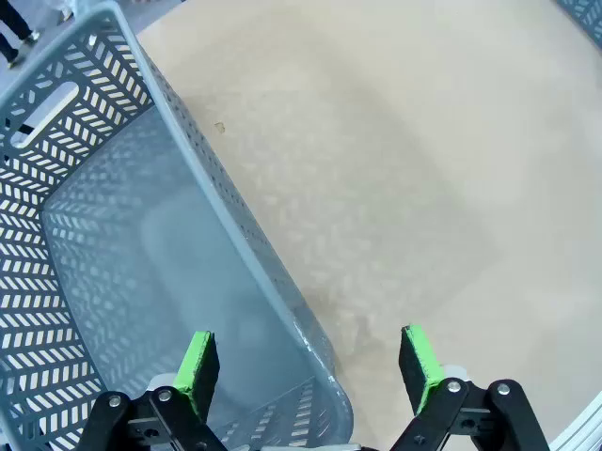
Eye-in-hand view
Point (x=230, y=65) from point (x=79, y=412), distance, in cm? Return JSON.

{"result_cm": 33.6}

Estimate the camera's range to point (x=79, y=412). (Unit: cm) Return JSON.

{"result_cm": 20.7}

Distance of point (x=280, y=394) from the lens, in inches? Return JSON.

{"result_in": 9.2}

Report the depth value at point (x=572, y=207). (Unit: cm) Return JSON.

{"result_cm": 22.6}

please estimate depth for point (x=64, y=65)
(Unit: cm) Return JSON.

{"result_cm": 19.5}

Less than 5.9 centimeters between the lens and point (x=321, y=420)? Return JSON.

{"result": false}

